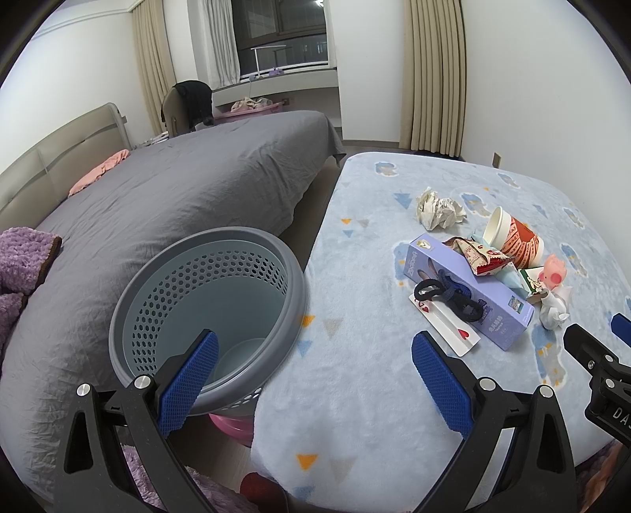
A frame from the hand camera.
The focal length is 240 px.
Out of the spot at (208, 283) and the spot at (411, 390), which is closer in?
the spot at (411, 390)
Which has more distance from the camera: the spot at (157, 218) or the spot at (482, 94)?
the spot at (482, 94)
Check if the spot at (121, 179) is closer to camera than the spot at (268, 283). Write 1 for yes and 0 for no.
0
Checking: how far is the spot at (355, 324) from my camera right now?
22.7 cm
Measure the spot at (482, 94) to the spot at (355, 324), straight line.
178.7 cm
